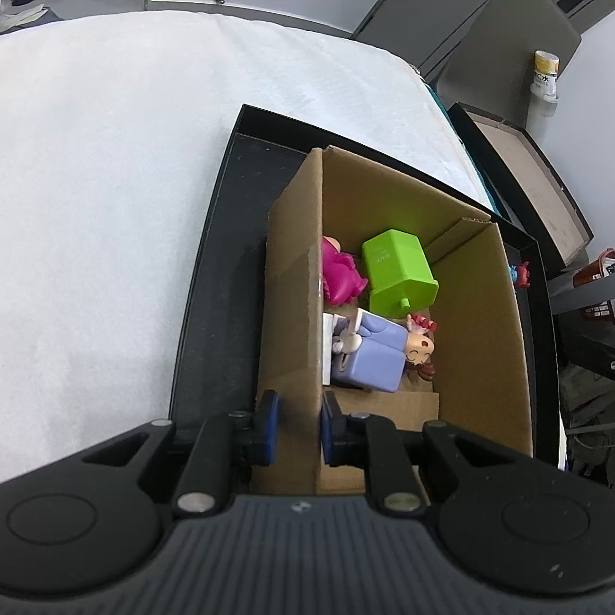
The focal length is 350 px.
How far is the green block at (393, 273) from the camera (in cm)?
26.4
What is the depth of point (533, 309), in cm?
39.9
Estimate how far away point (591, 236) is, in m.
0.661
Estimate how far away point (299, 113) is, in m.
0.340
